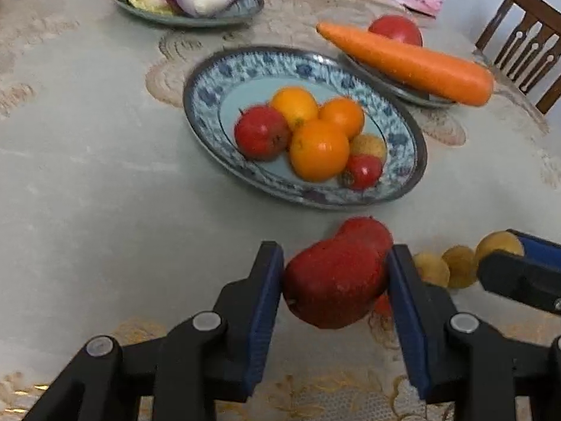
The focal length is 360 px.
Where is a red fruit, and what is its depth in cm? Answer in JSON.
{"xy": [262, 133], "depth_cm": 19.7}
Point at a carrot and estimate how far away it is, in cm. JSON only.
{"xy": [459, 80], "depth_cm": 33.0}
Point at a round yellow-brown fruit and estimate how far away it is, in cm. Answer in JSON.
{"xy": [459, 256], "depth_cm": 18.9}
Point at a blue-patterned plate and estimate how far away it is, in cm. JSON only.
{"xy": [235, 80], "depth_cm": 26.6}
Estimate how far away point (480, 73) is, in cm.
33.5
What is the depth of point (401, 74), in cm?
33.7
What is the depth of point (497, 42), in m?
1.211
